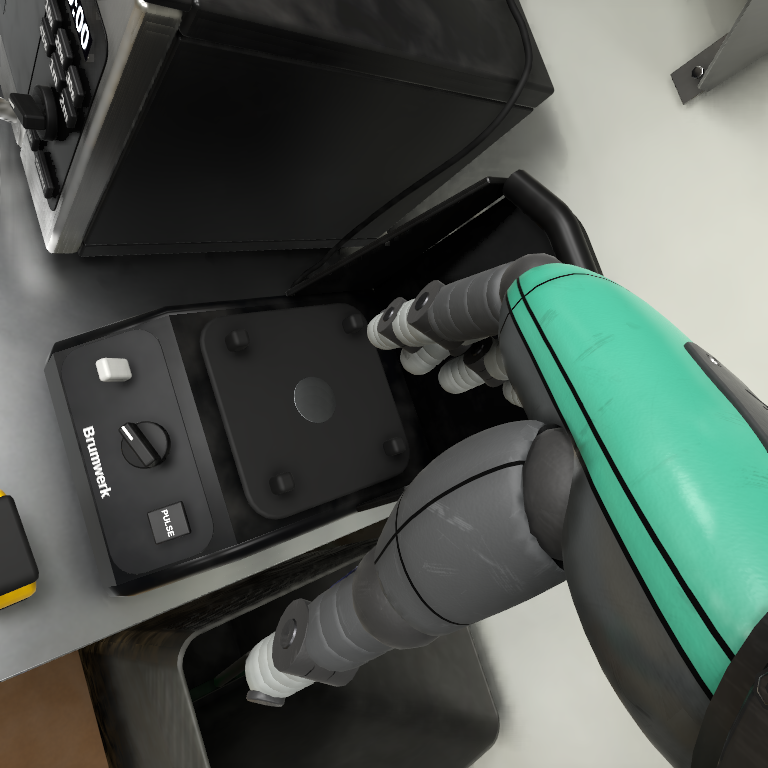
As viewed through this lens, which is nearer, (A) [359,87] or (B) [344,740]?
(A) [359,87]

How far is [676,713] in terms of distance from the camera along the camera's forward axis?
70 mm

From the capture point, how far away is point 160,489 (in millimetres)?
436

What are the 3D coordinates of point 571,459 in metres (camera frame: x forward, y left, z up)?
(0.095, -0.029, -0.012)

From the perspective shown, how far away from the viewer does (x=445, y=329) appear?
0.562 feet

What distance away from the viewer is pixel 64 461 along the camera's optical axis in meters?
0.489

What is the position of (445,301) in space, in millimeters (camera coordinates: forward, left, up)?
(167, -17, 23)

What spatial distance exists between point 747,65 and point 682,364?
510mm

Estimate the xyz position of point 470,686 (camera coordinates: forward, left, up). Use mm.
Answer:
(820, -117, -410)

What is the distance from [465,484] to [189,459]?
1.222 ft

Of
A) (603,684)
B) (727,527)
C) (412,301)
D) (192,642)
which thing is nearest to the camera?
(727,527)

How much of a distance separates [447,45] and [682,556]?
1.483 ft

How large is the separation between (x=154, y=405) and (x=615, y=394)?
1.327 feet

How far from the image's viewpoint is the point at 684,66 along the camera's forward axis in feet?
1.668

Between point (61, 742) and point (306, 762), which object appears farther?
point (306, 762)

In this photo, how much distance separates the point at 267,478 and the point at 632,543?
1.304ft

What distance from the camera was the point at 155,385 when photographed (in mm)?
445

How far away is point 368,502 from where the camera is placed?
49.3 centimetres

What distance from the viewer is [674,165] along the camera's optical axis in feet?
1.744

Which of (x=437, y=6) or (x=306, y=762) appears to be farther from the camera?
(x=306, y=762)

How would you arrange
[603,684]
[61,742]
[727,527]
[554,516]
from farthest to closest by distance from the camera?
[61,742] > [603,684] > [554,516] > [727,527]

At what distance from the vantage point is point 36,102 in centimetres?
42.1

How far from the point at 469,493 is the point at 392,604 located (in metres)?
0.032
